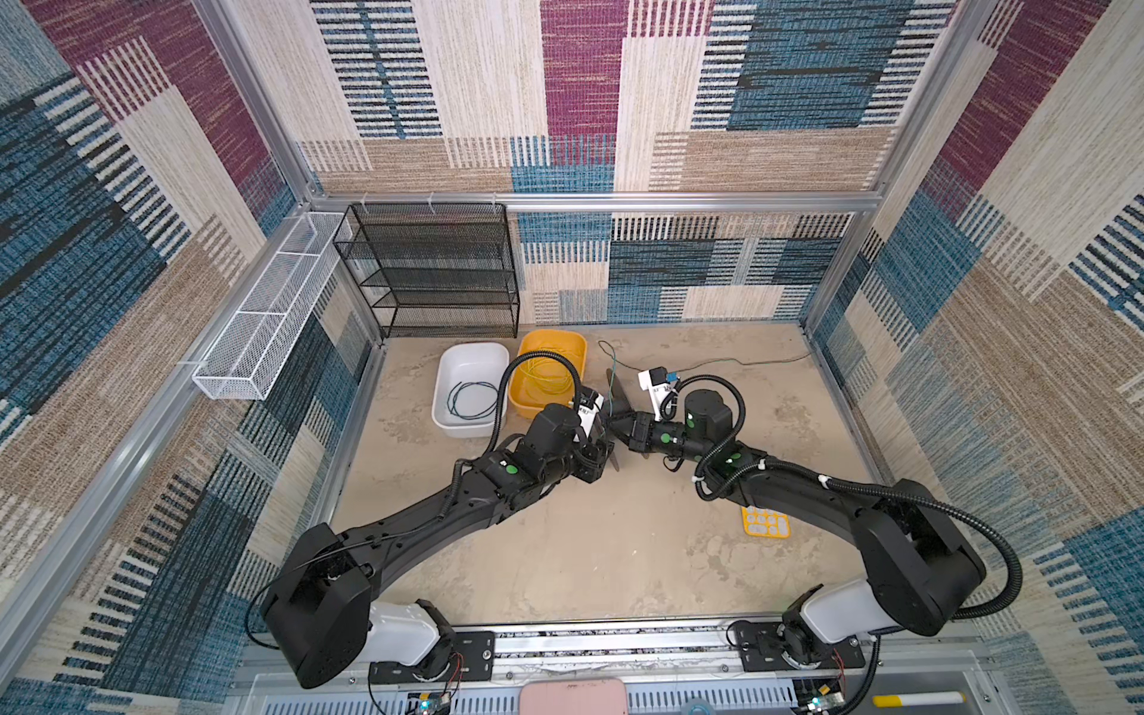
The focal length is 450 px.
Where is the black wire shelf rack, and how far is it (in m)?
(427, 269), 1.123 m
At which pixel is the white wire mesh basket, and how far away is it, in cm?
(242, 363), 71.0 cm
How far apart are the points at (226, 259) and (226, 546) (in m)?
0.465
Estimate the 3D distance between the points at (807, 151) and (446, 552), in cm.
107.1
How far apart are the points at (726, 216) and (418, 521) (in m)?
0.922
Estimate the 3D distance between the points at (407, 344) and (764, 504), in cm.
96.6
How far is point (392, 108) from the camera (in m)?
0.834
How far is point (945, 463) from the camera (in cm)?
82.7
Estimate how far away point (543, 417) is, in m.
0.610
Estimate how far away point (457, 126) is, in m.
0.864
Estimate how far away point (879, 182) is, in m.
0.960
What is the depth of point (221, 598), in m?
0.711
